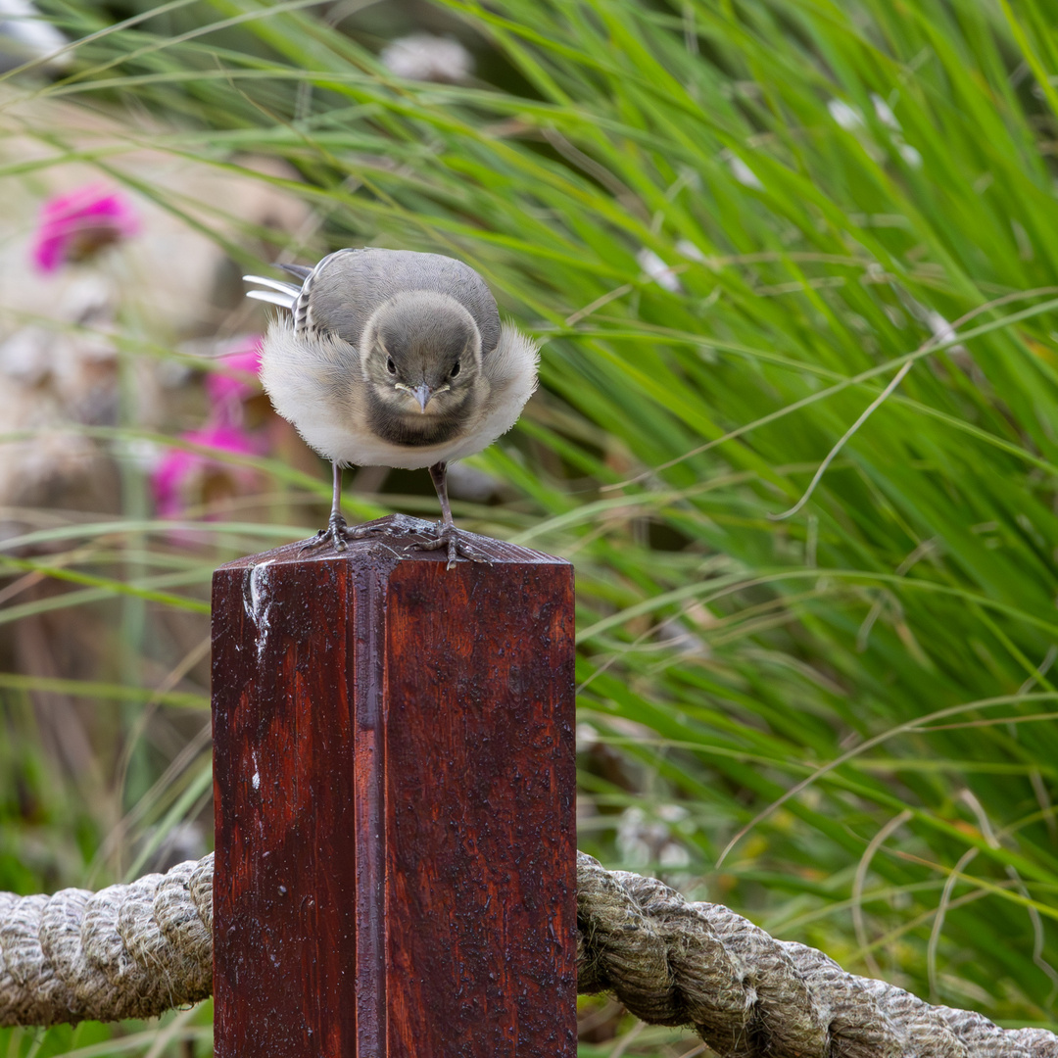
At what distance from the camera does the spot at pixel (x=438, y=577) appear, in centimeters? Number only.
32.0
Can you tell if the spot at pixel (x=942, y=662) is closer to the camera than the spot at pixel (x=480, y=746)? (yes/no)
no
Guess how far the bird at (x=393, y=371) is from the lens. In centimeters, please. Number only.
42.0
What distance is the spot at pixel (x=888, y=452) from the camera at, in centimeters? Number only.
46.0
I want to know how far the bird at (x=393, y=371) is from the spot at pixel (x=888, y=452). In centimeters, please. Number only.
12.5
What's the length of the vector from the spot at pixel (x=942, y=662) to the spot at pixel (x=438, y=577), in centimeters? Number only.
21.2
